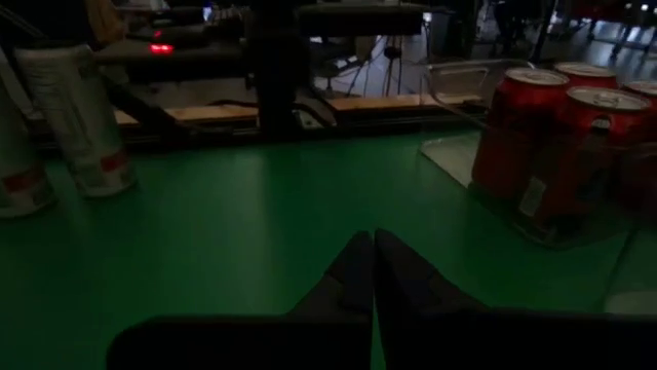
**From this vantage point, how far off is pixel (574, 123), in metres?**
0.256 m

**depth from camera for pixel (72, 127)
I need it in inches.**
12.5 in

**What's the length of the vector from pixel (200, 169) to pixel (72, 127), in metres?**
0.139 m

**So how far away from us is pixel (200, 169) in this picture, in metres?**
0.424 m

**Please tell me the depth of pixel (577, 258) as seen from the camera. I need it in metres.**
0.290 m

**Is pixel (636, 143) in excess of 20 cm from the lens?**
Yes

